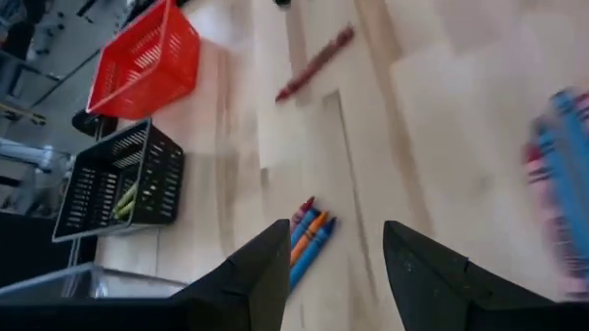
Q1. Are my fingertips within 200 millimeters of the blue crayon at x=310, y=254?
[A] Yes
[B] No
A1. A

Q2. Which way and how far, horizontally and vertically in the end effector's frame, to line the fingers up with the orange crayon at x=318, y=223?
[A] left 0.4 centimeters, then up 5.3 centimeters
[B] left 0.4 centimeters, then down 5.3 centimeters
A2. B

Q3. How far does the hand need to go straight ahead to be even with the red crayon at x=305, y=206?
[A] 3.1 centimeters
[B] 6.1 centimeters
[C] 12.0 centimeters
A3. C

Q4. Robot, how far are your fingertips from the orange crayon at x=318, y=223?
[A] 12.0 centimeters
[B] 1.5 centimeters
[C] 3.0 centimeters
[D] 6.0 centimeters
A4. A

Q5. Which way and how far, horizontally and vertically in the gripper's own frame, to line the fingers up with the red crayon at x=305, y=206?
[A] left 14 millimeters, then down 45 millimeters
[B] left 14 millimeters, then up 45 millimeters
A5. A

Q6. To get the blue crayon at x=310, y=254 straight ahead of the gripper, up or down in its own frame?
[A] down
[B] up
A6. A

